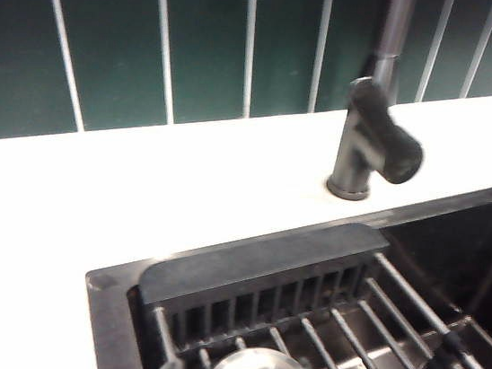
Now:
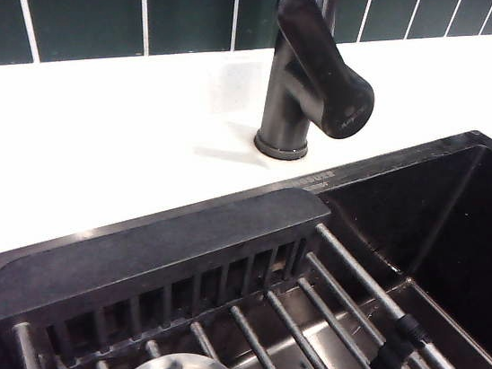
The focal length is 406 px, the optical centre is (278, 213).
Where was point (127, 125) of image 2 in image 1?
[228, 170]
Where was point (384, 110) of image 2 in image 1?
[443, 160]
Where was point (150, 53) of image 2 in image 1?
[250, 116]
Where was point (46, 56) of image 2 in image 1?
[177, 119]
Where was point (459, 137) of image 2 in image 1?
out of view
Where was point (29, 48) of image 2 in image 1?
[165, 114]
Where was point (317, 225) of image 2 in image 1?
[377, 254]
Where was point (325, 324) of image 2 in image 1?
[387, 349]
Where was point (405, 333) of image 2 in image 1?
[450, 347]
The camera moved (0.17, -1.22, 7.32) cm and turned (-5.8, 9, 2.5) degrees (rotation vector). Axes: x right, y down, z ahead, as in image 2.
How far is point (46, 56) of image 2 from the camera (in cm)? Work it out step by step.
Match in image 1: (177, 119)
Lens distortion: small
Corrected for the turn = (177, 119) rotated by (5.8, -9, -2.5) degrees = (96, 74)
Shift in x = 96 - 46 = 50 px
Pixels from centre = 96 - 278 = -182 px
Depth = (focal length * move right - pixels from centre * move ahead) / shift = (406 * 0.17 - (-182) * 7.32) / 50 = (69.02 - (-1332.24)) / 50 = 1401.26 / 50 = 28.0 cm
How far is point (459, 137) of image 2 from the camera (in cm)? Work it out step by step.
Match in image 1: out of view, so can't triangulate
Estimated depth ~ 43.2 cm
